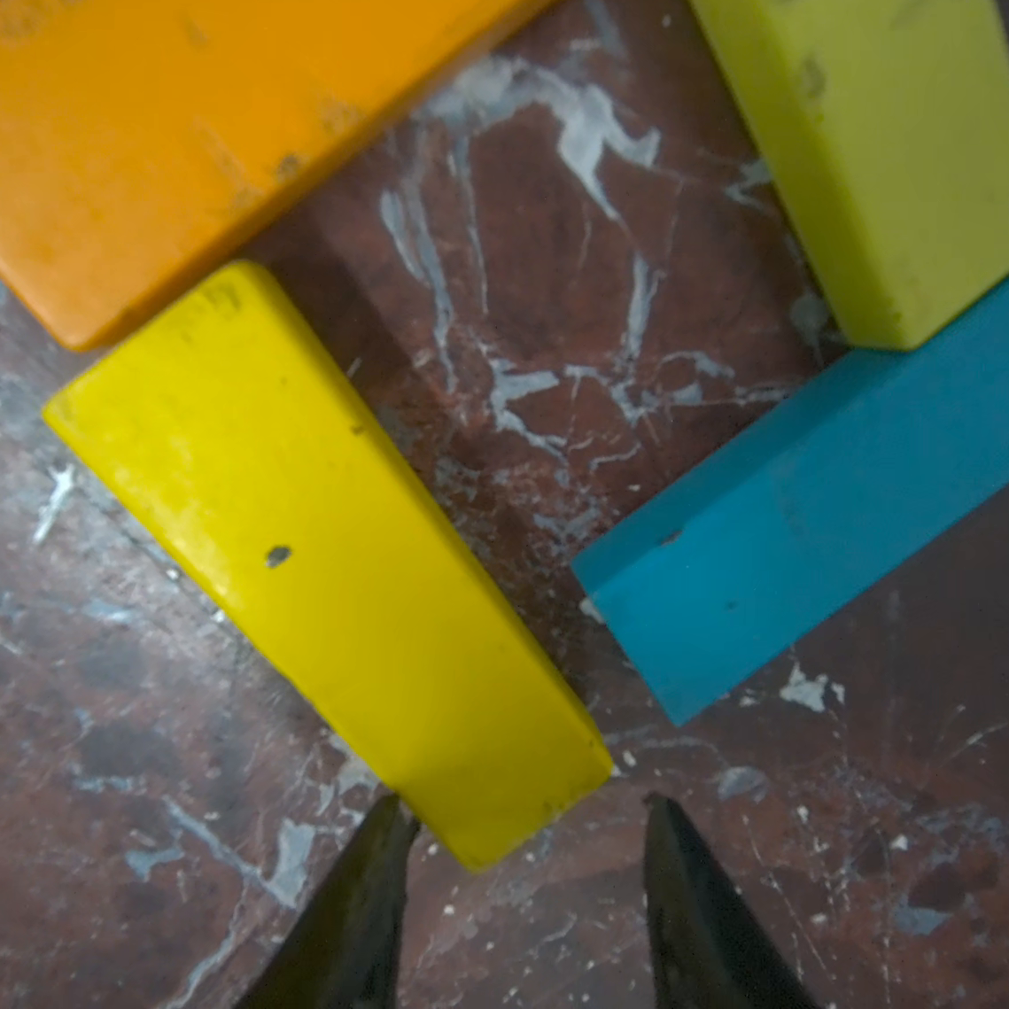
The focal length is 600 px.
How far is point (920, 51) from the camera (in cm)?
7.9
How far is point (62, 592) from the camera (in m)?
0.090
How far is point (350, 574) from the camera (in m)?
0.082
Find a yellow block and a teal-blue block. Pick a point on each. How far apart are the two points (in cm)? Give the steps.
Yellow block: pixel (856, 40), depth ≈ 7.7 cm
Teal-blue block: pixel (897, 442), depth ≈ 9.4 cm
Gap in the image plane ≈ 5.0 cm
Depth gap = 9.4 - 7.7 = 1.7 cm
Straight-line distance = sqrt(gap in the image plane^2 + depth gap^2) = sqrt(5.0^2 + 1.7^2) = 5.3 cm
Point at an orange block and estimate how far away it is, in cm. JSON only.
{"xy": [159, 88], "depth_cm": 6.5}
